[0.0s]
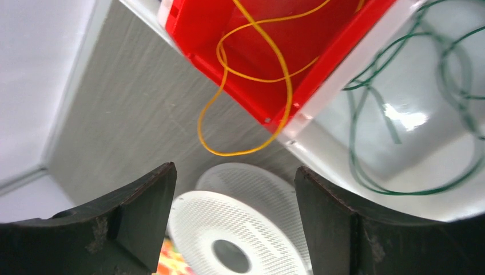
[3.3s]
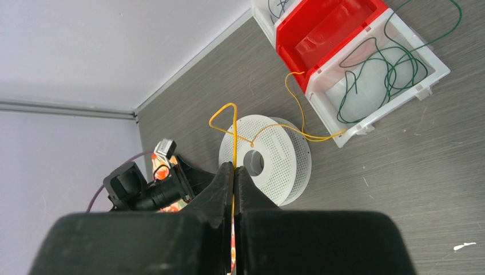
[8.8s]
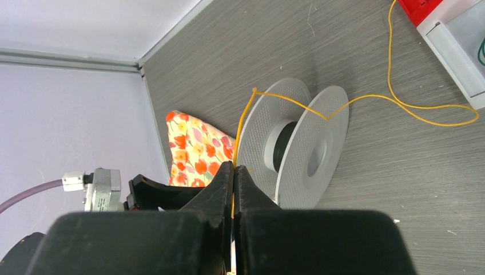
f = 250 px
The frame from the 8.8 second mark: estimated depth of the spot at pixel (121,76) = 818 millimetres
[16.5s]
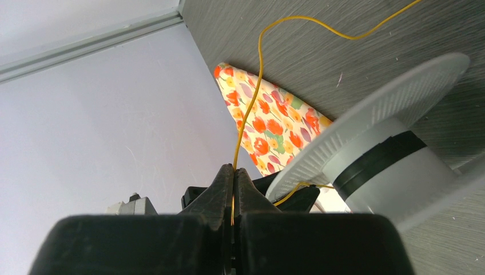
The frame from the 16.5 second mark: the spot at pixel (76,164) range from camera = 657 millimetres
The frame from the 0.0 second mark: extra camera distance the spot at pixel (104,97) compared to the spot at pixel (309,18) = 197 millimetres
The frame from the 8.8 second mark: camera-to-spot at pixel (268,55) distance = 483 millimetres
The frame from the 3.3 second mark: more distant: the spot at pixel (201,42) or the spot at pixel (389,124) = the spot at pixel (201,42)
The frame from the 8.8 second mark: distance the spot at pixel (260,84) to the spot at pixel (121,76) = 544 millimetres
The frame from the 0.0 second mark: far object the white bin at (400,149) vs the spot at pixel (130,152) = the spot at pixel (130,152)
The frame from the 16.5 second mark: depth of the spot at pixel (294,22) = 355 millimetres
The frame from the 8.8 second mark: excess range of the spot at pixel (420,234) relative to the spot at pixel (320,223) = 325 millimetres
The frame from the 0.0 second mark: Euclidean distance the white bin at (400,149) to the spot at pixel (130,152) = 405 millimetres
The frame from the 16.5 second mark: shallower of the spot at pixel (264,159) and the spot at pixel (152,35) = the spot at pixel (264,159)
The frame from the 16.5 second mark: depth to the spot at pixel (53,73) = 645 millimetres
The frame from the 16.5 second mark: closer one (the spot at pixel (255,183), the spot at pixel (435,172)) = the spot at pixel (435,172)
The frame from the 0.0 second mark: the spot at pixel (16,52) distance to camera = 329 millimetres
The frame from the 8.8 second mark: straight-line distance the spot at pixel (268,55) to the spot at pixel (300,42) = 68 millimetres
